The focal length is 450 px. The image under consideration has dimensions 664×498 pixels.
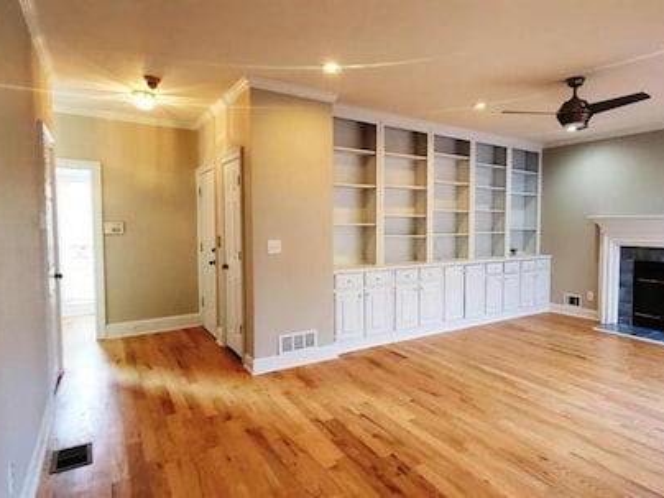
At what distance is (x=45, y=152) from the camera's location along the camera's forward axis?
3.49 meters

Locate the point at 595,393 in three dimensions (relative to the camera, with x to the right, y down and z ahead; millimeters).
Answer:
(2127, 1169, 3314)

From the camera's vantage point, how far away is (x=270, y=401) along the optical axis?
3548 mm

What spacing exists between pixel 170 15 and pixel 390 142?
3081mm

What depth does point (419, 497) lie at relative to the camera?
2.22m

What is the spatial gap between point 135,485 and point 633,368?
4.03 meters

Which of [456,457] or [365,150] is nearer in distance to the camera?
[456,457]

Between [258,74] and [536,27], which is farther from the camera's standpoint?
[258,74]

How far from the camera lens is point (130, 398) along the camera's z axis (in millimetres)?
3770

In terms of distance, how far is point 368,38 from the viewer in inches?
117

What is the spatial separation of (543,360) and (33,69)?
4.71 m

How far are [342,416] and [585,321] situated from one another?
13.8 feet

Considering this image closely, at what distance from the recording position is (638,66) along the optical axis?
3.17 metres

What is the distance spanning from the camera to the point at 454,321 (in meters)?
5.52

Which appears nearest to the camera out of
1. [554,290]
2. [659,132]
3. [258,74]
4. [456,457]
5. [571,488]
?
[571,488]

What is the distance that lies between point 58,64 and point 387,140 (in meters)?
3.17

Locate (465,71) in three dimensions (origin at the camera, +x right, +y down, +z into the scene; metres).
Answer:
(1.10, -1.45, 3.50)

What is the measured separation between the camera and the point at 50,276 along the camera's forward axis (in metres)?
3.78

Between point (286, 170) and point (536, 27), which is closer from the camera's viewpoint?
point (536, 27)

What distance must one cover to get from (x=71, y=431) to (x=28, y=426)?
78 centimetres

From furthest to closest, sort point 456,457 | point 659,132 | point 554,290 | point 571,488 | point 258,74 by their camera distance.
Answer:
point 554,290 → point 659,132 → point 258,74 → point 456,457 → point 571,488

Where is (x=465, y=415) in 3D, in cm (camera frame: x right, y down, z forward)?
(97, 120, 310)

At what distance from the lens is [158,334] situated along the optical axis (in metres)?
5.70
